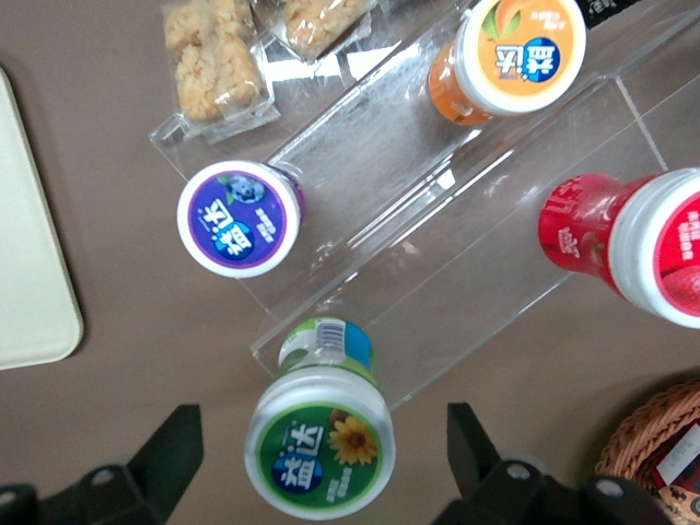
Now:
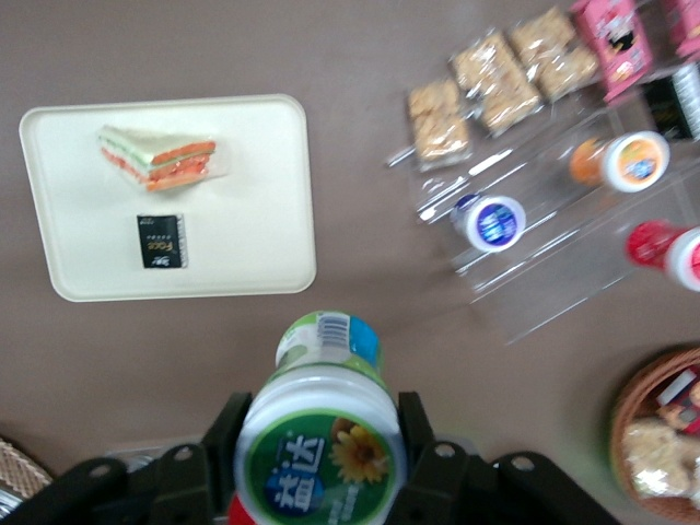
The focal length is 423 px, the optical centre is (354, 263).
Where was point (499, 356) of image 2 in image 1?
[399, 422]
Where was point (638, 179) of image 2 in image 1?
[532, 84]
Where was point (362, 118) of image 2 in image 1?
[107, 70]
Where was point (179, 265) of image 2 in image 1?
out of view
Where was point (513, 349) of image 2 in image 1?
[420, 409]
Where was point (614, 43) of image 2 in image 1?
out of view
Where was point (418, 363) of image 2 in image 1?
hidden
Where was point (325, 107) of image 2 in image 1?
[42, 58]
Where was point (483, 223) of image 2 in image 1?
[207, 220]
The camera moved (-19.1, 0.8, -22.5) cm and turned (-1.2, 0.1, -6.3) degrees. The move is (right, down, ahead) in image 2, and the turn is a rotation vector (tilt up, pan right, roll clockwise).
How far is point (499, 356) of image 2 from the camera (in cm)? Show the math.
In image 1: (399, 422)
Lens distortion: small
With the camera's turn undone = (399, 422) rotated by (1.2, -0.1, 6.3) degrees = (381, 416)
Parallax in x = 381 - 499 = -118 px
Pixels from centre = 381 - 354 = 27 px
Depth = (focal length × move right - pixels from centre × move ahead) / parallax = (423 × (-19.1) - 27 × (-22.5)) / (-118) = (-8079.3 - (-607.5)) / (-118) = -7471.8 / (-118) = 63.3 cm
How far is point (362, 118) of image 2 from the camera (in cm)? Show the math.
In image 1: (107, 70)
Lens distortion: small
With the camera's turn undone = (107, 70) rotated by (1.2, -0.1, 6.3) degrees = (127, 33)
Parallax in x = 127 - 362 = -235 px
Pixels from centre = 127 - 354 = -227 px
Depth = (focal length × move right - pixels from centre × move ahead) / parallax = (423 × (-19.1) - (-227) × (-22.5)) / (-235) = (-8079.3 - 5107.5) / (-235) = -13186.8 / (-235) = 56.1 cm
